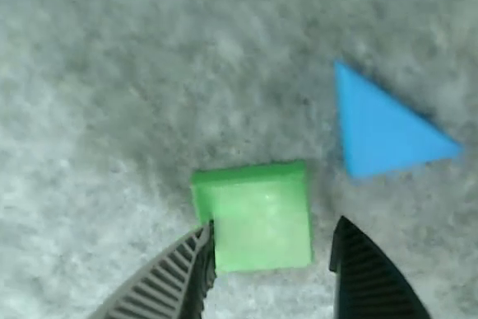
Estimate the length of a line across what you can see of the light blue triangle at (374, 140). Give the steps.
Physical span ~ 2.4 cm
Edges: (351, 175), (401, 103)
Span in pixels = sqrt((401 - 351)**2 + (175 - 103)**2) = 88 px
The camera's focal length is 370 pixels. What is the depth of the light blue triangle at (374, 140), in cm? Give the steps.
Distance = focal length * physical span / span in pixels = 370 * 2.4 / 88 = 10.1 cm
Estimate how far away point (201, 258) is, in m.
0.106
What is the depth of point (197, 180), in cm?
11.0
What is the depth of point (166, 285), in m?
0.094
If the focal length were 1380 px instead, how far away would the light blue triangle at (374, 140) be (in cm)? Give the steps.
Distance = focal length * physical span / span in pixels = 1380 * 2.4 / 88 = 37.6 cm
